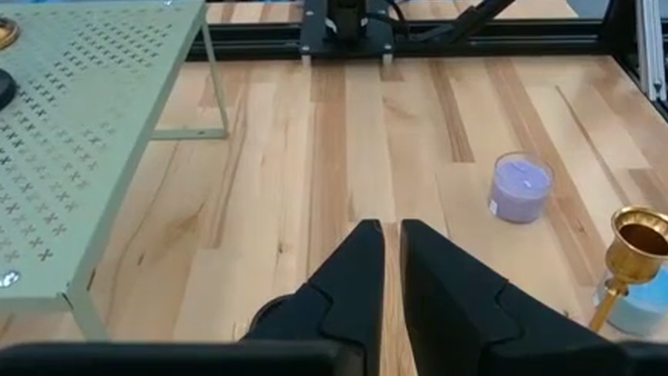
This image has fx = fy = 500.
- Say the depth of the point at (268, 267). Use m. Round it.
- 0.43 meters
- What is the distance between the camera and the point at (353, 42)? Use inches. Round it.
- 26 inches
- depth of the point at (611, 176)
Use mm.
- 490 millimeters
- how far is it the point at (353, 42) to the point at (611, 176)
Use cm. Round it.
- 35 centimeters
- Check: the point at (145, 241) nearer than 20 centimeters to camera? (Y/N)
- N
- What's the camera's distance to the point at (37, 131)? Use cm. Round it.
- 32 centimeters
